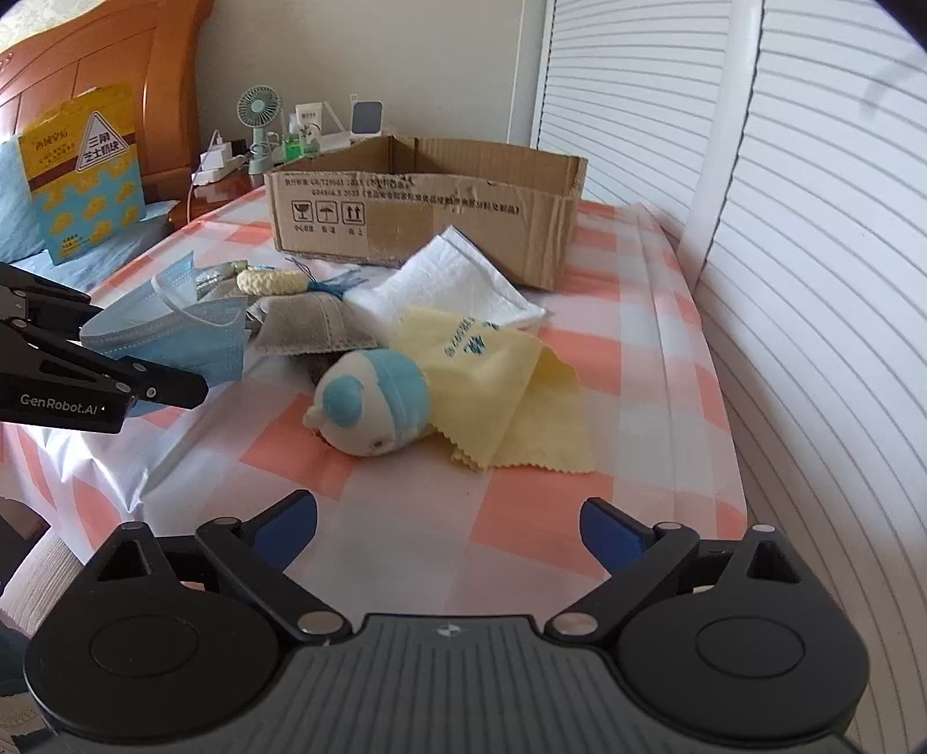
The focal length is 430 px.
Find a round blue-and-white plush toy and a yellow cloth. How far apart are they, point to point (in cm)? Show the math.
Round blue-and-white plush toy: at (371, 406), depth ≈ 16.6 cm
Yellow cloth: at (507, 401), depth ≈ 19.2 cm
Offset across the image ≈ 5.6 cm
Depth offset = 19.2 - 16.6 = 2.6 cm
Total distance = sqrt(offset across the image^2 + depth offset^2) = sqrt(5.6^2 + 2.6^2) = 6.2 cm
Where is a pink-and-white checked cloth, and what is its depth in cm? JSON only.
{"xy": [416, 532], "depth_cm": 16.3}
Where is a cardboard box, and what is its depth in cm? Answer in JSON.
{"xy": [371, 202], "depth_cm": 30.2}
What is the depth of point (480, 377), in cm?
19.6
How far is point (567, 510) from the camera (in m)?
0.174
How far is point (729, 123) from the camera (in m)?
0.304
